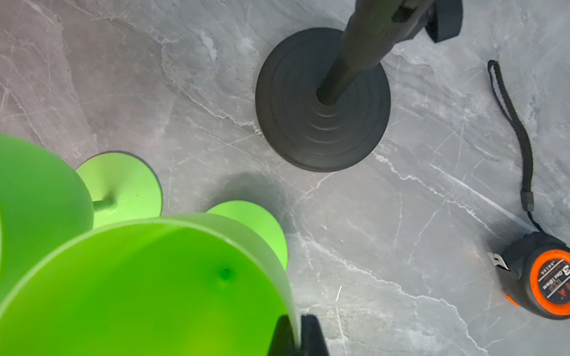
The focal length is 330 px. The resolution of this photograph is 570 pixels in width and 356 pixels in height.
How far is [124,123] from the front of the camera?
0.27m

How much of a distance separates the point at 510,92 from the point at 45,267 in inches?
13.33

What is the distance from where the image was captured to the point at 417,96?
10.84 inches

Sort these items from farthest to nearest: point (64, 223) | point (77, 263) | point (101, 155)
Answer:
1. point (101, 155)
2. point (64, 223)
3. point (77, 263)

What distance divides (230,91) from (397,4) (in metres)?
0.19

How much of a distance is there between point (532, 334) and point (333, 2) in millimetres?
318

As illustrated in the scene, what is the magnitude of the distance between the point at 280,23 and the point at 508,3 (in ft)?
0.69

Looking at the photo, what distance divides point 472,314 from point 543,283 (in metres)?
0.06

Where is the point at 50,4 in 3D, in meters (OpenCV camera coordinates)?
(-0.190, -0.132, 0.261)

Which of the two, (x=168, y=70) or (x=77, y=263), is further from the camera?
(x=168, y=70)

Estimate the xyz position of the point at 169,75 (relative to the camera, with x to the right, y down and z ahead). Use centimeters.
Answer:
(-9.4, -8.0, 26.6)

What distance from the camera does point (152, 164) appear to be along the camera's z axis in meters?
0.27

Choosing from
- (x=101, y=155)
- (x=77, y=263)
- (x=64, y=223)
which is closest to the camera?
(x=77, y=263)

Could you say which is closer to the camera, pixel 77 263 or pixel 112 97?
pixel 77 263

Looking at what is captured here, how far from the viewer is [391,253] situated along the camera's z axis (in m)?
0.28

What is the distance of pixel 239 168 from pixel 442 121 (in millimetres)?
179

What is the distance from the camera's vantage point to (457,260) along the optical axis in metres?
0.28

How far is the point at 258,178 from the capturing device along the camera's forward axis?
0.887 feet

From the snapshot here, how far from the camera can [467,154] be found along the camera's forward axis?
0.28m

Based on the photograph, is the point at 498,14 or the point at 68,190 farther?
the point at 498,14

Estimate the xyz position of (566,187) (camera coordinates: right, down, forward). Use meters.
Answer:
(0.251, 0.007, 0.283)

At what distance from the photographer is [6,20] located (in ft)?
0.85

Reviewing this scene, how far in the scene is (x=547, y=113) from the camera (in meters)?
0.28
